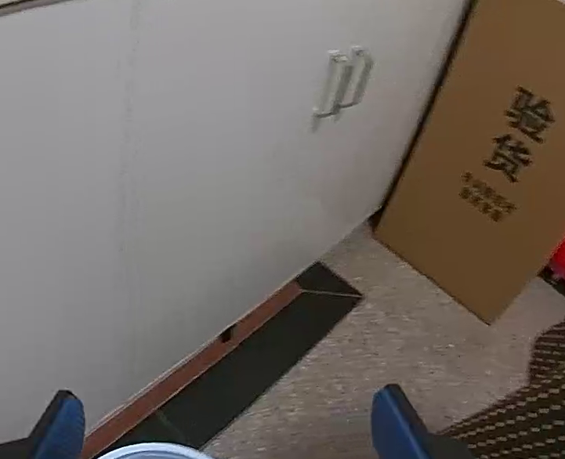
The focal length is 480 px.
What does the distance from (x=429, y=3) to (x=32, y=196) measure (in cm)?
75.9

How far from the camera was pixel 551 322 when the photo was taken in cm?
133.5

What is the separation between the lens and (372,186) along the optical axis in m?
1.168

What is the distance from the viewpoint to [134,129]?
1.366ft

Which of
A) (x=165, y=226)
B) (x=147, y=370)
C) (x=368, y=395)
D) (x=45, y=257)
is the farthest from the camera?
(x=368, y=395)

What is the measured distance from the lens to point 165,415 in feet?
2.751

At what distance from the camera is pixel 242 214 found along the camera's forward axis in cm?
69.8

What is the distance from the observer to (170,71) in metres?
0.410

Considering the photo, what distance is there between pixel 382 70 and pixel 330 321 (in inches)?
23.03

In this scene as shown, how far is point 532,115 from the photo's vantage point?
967 mm

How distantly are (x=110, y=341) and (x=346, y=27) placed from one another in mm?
528

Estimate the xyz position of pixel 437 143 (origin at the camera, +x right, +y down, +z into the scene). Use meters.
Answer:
(0.387, -0.216, 1.148)

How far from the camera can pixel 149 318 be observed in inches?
25.65

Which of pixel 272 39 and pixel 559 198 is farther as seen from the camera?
pixel 559 198

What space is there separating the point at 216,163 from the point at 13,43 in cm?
31.4

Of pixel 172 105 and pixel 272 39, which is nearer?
pixel 172 105

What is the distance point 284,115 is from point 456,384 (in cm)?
79.5

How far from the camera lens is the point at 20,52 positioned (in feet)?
0.902

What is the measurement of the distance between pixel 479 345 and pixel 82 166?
1.112 m

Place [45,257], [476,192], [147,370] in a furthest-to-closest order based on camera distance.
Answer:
[476,192] → [147,370] → [45,257]

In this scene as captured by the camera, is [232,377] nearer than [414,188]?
Yes

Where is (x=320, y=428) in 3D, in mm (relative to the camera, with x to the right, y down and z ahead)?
(82, 388, 894)

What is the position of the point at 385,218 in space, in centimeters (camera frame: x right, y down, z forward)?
(28.9, -3.2, 134.1)
